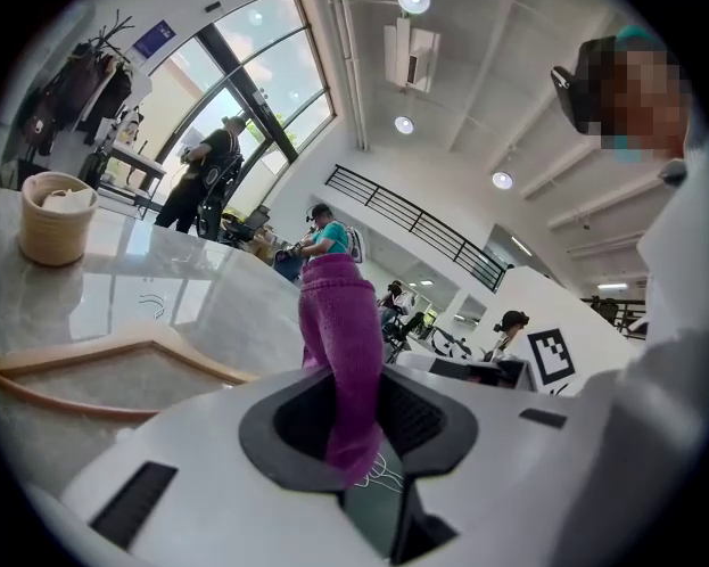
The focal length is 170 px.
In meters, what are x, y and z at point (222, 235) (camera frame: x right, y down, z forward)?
(-2.745, -1.000, 2.967)

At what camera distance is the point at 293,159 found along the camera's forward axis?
3.771 meters

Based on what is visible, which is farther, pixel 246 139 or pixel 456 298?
pixel 456 298

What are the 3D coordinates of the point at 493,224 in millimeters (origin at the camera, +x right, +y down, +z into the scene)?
(4432, -1852, 4438)

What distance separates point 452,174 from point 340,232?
5274 mm

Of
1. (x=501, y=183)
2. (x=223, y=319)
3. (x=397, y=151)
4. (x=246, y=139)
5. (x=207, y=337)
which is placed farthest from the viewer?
(x=397, y=151)

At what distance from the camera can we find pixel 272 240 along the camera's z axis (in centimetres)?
389.6

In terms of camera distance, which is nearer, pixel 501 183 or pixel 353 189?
pixel 501 183

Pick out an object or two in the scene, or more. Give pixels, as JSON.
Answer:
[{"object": "coat rack", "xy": [92, 68]}, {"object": "cloth", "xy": [343, 353]}]

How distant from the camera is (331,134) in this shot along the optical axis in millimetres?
3931

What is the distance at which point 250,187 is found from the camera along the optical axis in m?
3.321

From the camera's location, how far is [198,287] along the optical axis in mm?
343

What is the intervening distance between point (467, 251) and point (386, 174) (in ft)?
11.297

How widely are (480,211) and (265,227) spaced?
634.4 cm

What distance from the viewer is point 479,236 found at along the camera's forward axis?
451.6 centimetres

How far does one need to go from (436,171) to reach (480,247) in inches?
110.95

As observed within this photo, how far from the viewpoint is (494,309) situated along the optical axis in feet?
12.627

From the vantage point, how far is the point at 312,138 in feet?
12.369
